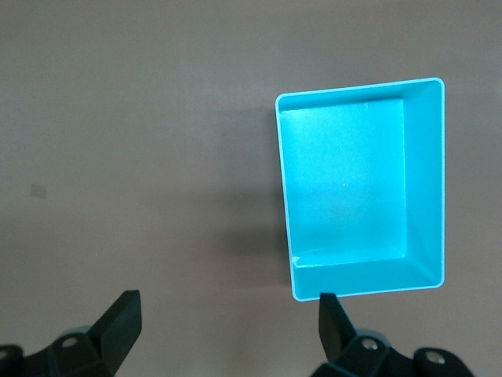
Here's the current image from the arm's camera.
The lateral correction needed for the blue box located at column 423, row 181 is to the right.
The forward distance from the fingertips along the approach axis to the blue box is 333mm.
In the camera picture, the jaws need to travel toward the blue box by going up.
